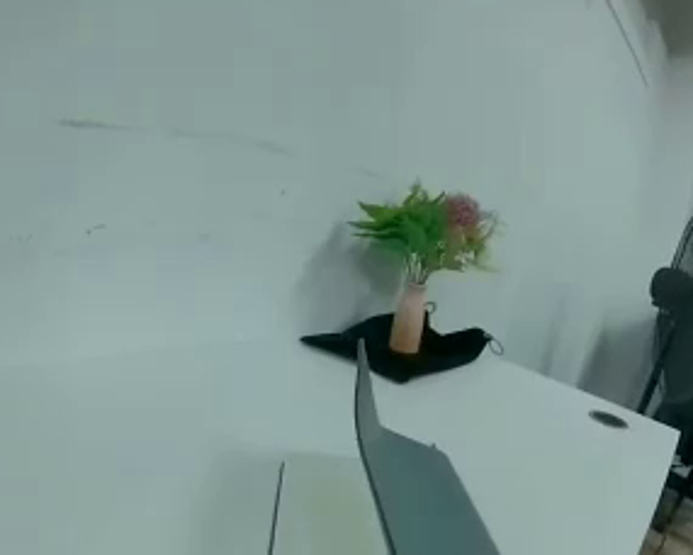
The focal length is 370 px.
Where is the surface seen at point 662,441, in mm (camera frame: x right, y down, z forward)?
(462, 208, 383)

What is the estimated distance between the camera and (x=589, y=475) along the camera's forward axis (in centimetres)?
28.8

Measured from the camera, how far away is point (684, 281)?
0.977 metres

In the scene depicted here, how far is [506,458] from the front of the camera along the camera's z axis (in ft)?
1.029

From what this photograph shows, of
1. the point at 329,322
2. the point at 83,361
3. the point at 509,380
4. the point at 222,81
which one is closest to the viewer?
the point at 83,361

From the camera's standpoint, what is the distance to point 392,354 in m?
0.608

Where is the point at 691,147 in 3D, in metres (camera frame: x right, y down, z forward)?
(1.914, -0.920, 1.678)

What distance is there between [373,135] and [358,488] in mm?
602

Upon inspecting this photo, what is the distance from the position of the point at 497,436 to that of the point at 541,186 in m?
0.959

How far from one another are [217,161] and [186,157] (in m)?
0.044

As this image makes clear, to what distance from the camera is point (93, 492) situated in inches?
8.35

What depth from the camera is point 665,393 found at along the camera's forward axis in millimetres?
1012

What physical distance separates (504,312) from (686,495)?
141.0 cm

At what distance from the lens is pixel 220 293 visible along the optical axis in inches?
22.20

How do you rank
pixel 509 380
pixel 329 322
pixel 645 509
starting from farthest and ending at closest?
pixel 329 322 > pixel 509 380 > pixel 645 509

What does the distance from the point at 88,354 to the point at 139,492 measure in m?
0.313

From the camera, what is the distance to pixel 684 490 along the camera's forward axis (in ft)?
3.673

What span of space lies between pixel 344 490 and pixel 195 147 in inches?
18.71

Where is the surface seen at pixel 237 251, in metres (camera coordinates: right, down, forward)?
(-0.164, -0.042, 0.572)

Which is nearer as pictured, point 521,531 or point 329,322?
point 521,531

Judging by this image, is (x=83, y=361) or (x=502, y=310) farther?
(x=502, y=310)

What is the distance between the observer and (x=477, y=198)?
0.901 meters

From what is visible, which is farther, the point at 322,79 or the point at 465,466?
the point at 322,79
